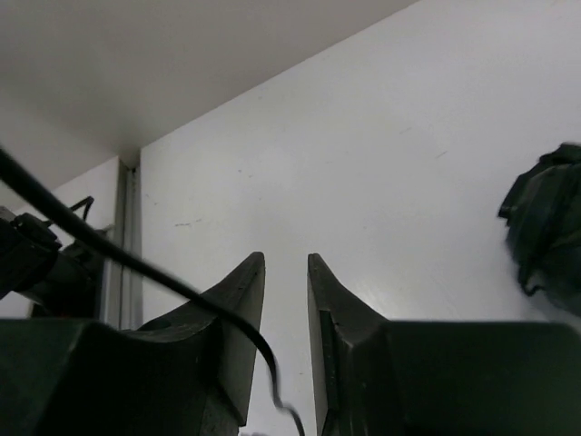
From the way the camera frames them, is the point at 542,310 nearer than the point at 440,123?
Yes

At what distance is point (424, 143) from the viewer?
0.410 m

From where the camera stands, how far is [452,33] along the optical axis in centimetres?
53.8

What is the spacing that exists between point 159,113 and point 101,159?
0.459 feet

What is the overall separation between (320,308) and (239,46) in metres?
0.609

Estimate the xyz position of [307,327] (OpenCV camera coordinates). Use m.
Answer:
(0.008, 0.100, 0.317)

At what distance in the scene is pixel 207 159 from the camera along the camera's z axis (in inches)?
21.71

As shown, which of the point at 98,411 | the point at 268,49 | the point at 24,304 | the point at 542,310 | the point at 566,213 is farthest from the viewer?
the point at 268,49

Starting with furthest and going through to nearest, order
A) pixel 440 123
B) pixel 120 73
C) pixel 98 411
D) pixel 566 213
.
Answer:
pixel 120 73 → pixel 440 123 → pixel 566 213 → pixel 98 411

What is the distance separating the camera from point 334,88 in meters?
0.553

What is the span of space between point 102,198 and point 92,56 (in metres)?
0.219

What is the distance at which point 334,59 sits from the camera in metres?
0.615

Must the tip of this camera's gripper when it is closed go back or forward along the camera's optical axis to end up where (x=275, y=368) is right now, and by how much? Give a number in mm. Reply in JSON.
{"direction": "forward", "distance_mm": 145}

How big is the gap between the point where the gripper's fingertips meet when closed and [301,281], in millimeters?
206

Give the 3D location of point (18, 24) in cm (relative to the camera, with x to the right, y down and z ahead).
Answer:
(-38.8, -26.5, 49.0)

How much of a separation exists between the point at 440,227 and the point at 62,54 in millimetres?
583

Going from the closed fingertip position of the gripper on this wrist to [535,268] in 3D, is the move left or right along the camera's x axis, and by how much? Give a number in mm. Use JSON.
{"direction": "right", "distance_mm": 166}

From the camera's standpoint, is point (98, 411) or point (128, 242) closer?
point (98, 411)

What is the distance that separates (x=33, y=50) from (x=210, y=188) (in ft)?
1.091

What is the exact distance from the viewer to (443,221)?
0.337 metres

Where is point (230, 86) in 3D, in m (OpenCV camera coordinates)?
(-0.123, -0.231, 0.639)

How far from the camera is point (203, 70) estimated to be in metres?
0.607

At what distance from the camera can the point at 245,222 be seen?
0.432 m

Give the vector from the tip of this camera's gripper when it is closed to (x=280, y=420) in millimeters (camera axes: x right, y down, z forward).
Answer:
(-9, 140, 126)

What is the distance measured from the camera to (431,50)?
0.529 metres

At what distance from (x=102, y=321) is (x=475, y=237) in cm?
40.6

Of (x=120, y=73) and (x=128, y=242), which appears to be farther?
(x=120, y=73)
